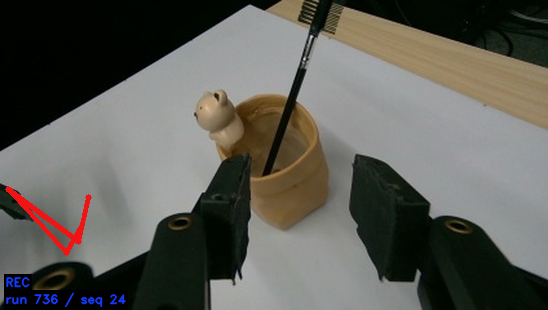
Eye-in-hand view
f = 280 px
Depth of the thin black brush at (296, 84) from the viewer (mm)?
188
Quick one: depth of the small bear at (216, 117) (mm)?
182
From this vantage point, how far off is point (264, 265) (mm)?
210
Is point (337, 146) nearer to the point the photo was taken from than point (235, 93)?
yes
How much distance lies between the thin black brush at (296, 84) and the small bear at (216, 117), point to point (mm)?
57
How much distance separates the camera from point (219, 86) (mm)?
365
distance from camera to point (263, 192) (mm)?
176
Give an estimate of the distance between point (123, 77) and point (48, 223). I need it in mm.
315
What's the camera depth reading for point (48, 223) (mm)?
300
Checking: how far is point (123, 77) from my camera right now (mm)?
523
